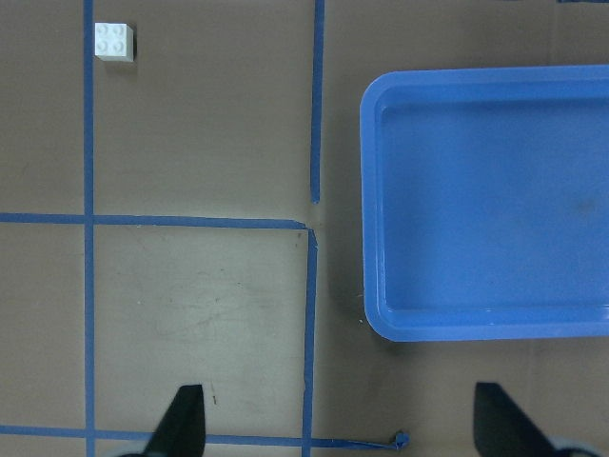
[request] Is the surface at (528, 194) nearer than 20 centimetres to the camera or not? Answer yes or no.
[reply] No
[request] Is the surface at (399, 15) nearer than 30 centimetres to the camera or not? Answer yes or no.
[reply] No
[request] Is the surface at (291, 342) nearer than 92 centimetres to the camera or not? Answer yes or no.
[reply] Yes
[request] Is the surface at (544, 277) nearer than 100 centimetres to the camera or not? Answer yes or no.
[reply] Yes
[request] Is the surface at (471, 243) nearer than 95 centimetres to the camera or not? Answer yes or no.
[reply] Yes
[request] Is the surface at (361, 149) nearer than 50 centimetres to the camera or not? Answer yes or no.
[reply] Yes
